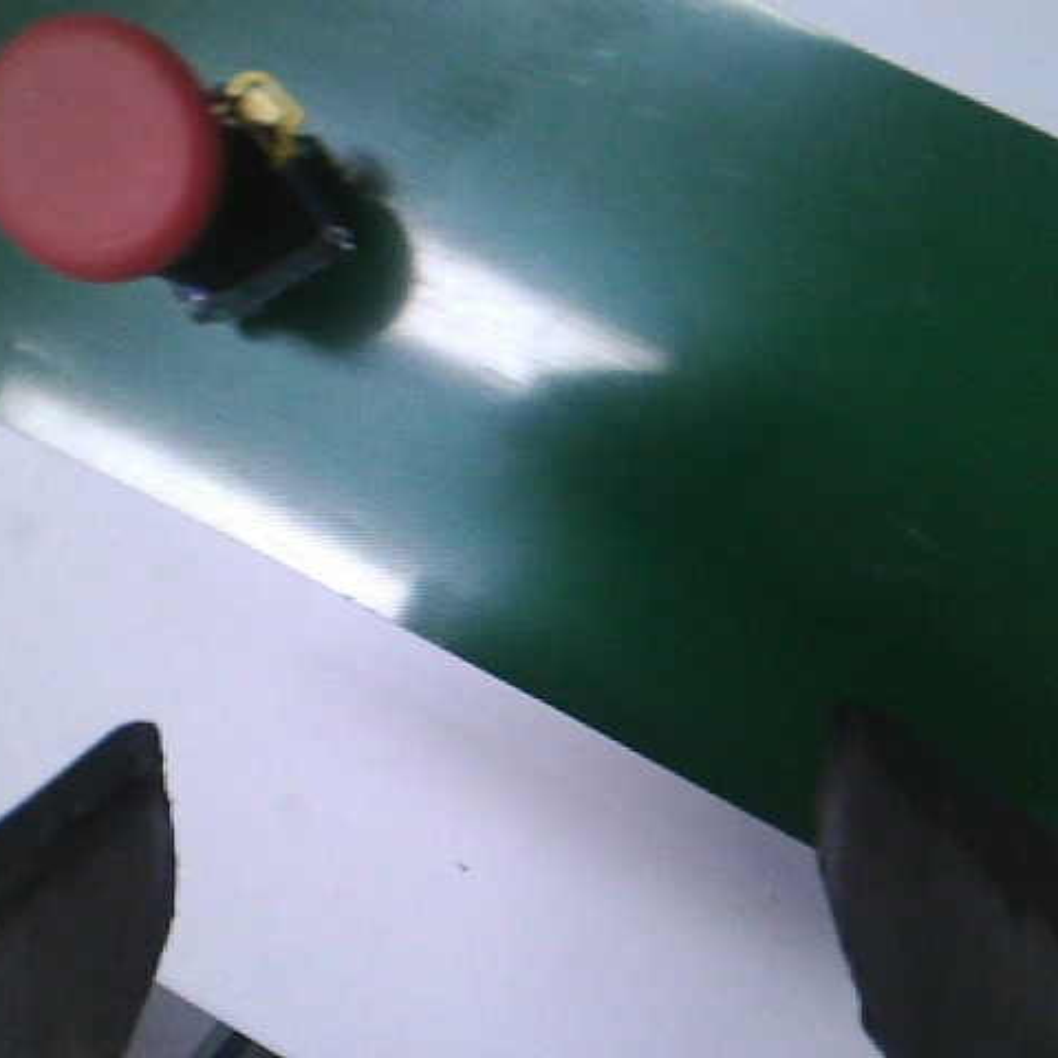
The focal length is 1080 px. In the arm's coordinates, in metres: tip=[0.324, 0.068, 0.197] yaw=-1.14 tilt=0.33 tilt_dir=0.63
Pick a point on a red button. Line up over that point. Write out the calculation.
Red button: at (95, 148)
Where the gripper would land: (550, 634)
Error right in the image ≈ -0.054 m
Error up in the image ≈ 0.078 m
Image right, in the arm's axes = (cos(yaw), sin(yaw)) = (cos(-1.14), sin(-1.14)) = (0.418, -0.909)
Image up, in the arm's axes = (-sin(yaw), cos(yaw)) = (0.909, 0.418)
Move = error right * image right + error up * image up = -0.054 * (0.418, -0.909) + 0.078 * (0.909, 0.418) = (0.048, 0.082) m
Goal = tip + move = (0.324, 0.068) + (0.048, 0.082) = (0.372, 0.150) m
Length of the move = sqrt(0.048^2 + 0.082^2) = 0.095 m
Lined up already (within 0.02 m)? 0.095 >= 0.02, so no
